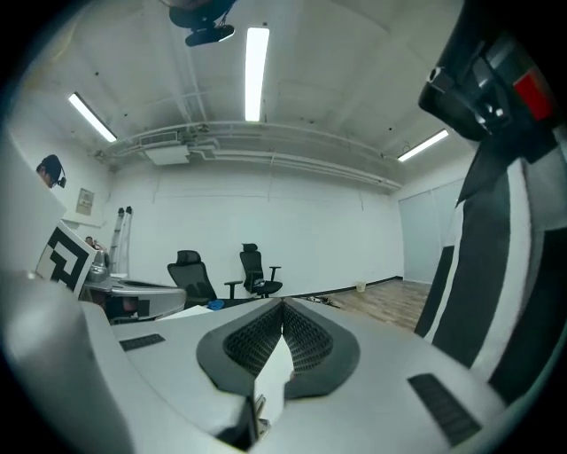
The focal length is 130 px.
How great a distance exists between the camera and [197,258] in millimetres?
1470

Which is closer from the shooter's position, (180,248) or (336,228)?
(180,248)

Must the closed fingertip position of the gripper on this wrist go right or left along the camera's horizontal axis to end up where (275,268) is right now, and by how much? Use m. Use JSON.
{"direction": "left", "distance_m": 0.161}

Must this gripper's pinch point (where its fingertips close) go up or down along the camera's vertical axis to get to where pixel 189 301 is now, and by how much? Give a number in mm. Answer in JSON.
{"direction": "down", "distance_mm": 557}

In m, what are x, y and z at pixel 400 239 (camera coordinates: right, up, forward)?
(3.410, -0.272, 3.240)

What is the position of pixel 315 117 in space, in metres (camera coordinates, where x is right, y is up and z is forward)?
(0.649, 2.354, 2.264)

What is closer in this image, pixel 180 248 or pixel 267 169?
pixel 180 248

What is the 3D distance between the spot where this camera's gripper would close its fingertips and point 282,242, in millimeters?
2507

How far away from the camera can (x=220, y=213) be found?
2.39 metres

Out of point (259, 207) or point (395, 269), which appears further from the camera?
point (395, 269)

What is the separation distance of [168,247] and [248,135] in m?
2.64

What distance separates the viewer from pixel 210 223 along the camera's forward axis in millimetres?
2327

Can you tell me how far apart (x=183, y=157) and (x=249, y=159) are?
1.30 meters

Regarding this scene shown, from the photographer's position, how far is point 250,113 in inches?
53.15

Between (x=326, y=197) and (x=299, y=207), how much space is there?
2.427 feet

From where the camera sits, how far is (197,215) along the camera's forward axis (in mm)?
2284

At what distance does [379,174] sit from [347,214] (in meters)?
1.67

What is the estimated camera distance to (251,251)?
2349 millimetres

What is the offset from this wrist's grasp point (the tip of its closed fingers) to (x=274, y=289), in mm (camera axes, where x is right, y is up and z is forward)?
(-155, -864, 1878)

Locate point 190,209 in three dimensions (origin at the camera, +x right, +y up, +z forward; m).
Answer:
(-1.824, 0.404, 2.260)

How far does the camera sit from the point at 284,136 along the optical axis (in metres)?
2.31

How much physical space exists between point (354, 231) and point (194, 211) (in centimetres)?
352.0

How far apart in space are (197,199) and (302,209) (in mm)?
2142

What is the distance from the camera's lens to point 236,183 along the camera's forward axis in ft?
8.29

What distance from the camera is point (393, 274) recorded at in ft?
10.44
